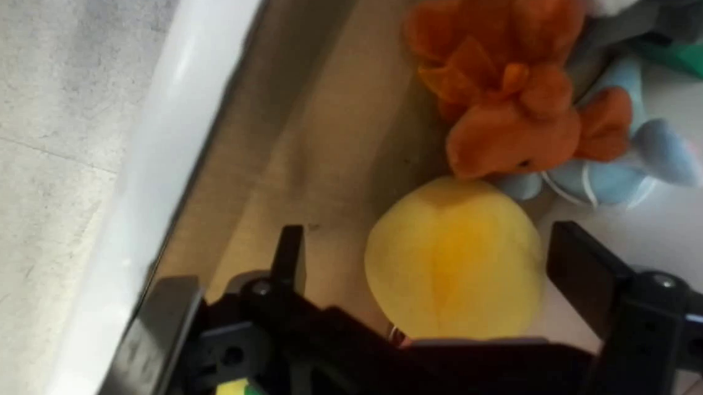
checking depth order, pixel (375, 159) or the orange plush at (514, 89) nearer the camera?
The orange plush at (514, 89) is in front.

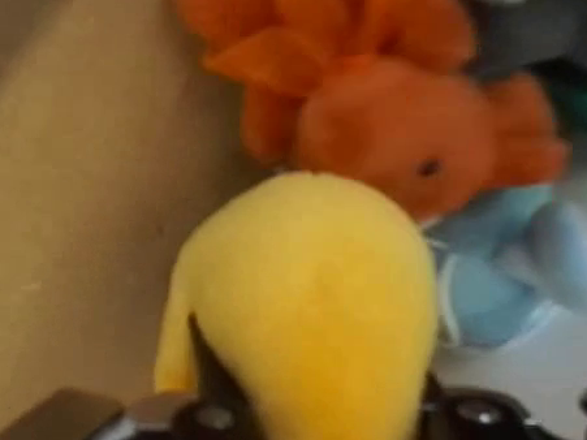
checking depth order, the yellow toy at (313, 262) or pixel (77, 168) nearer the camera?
The yellow toy at (313, 262) is in front.

